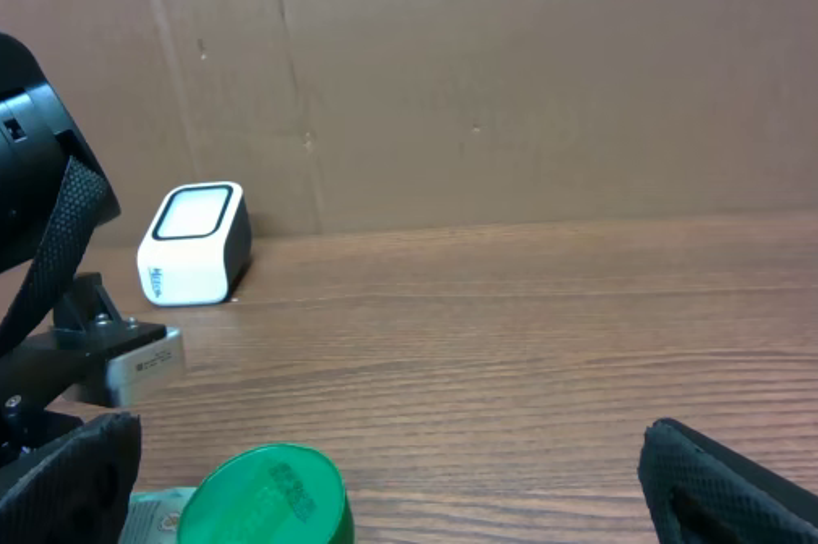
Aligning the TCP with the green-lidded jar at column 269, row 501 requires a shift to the left.
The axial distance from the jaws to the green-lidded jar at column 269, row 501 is 3.0 in.
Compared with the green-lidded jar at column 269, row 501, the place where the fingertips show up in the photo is higher.
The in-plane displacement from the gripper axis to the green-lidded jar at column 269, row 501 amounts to 1.9 in left and 4.1 in down.
